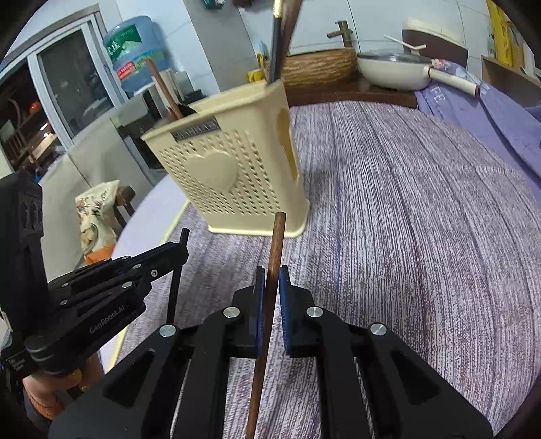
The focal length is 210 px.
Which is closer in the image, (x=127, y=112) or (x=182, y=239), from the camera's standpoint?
(x=182, y=239)

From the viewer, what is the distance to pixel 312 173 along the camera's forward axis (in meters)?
0.302

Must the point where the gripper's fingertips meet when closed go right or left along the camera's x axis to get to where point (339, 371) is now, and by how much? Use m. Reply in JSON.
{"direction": "right", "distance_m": 0.020}

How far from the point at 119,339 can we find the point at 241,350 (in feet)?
0.841

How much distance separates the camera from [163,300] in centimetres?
22.0

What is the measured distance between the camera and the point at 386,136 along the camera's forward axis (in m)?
0.319

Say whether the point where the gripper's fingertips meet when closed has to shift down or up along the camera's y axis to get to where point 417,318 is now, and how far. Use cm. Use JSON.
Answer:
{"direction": "down", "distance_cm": 4.9}

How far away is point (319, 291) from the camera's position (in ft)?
0.590

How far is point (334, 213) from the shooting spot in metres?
0.238

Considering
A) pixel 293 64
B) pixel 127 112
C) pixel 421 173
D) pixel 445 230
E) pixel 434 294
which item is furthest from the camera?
pixel 127 112

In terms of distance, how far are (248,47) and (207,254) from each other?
1.191 m

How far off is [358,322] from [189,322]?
6.61 inches

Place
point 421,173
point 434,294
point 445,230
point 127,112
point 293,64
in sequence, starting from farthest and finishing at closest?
point 127,112
point 293,64
point 421,173
point 445,230
point 434,294

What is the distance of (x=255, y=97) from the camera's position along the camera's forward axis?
122 mm

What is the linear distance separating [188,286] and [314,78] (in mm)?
740

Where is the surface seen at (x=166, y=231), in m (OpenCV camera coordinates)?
(-0.171, 0.023, 0.314)

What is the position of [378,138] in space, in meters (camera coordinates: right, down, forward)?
(0.196, -0.143, 0.323)

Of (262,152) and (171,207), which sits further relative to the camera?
(171,207)

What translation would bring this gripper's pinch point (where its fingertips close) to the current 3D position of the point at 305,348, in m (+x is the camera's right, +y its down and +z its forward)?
(0.012, 0.012, -0.064)

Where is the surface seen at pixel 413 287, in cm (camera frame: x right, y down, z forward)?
(13.0, 6.4, 14.9)

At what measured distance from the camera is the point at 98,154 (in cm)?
76.1

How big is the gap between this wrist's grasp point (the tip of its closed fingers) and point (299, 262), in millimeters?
84

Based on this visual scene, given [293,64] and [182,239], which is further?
[293,64]

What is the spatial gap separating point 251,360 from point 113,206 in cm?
60.1

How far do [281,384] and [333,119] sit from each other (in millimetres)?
479

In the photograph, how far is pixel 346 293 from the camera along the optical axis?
17.0 centimetres

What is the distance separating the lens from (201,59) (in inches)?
27.81
